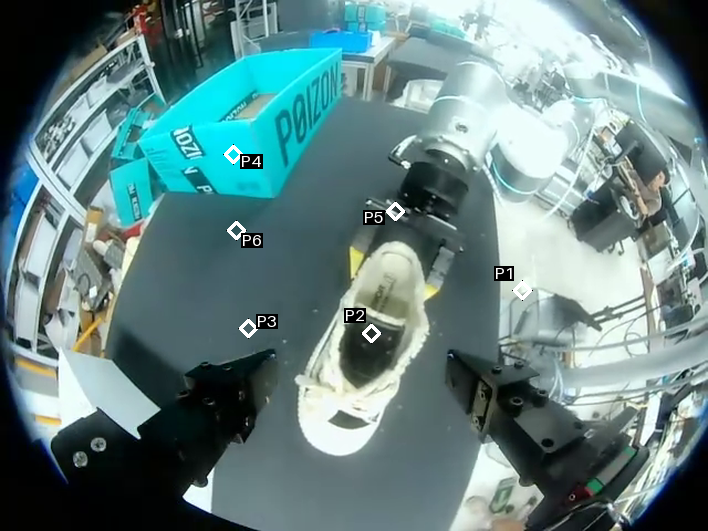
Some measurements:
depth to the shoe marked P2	8.6 inches
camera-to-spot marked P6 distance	13.1 inches
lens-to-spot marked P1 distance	44.6 inches
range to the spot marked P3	11.1 inches
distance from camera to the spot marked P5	11.1 inches
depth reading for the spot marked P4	10.4 inches
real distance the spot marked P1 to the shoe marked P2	51.6 inches
